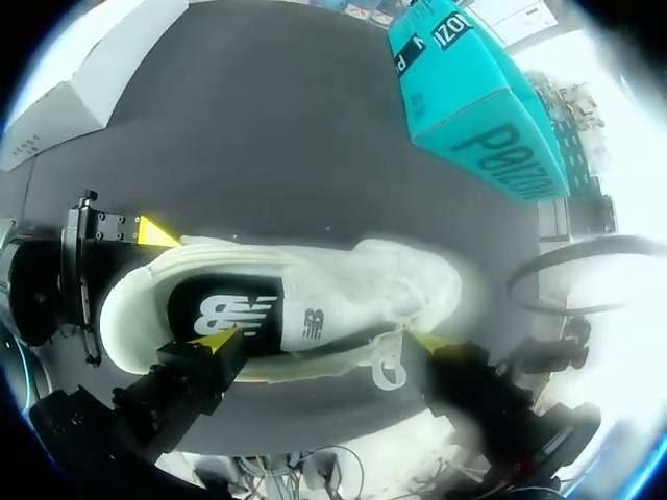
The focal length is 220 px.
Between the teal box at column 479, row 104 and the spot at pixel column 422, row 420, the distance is 45.5 centimeters.
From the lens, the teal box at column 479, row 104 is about 13.9 centimeters away.
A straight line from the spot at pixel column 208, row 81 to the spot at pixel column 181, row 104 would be 4.1 centimeters long.
